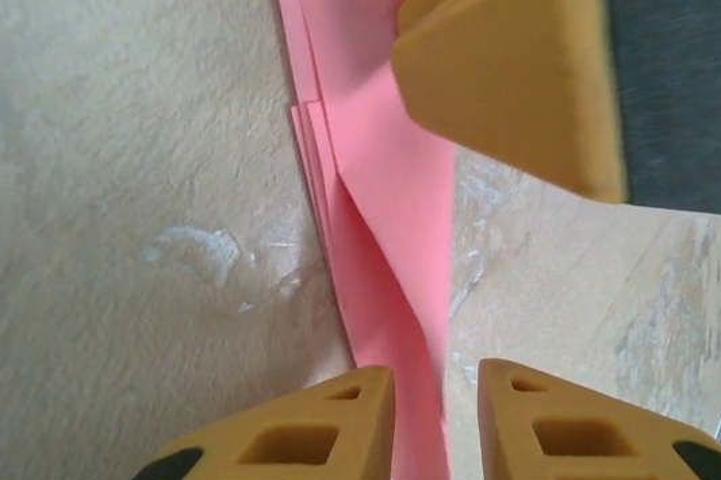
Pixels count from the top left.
- Vertical offset of the creased pink paper @ (392, 195) w.r.t. gripper axis, end-effector frame. (Unit: cm) No need to be exact. Reply in plain English.
- In the wrist camera image, the vertical offset of the creased pink paper @ (392, 195) from the gripper's pointing line is 2 centimetres up.
- Report the distance the creased pink paper @ (392, 195) lies ahead of the fingertips along the gripper's heading. (Unit: cm) No need to be exact. Reply in plain English.
- Moving straight along its axis, the tool tip reaches the level of the creased pink paper @ (392, 195) after 3 centimetres.
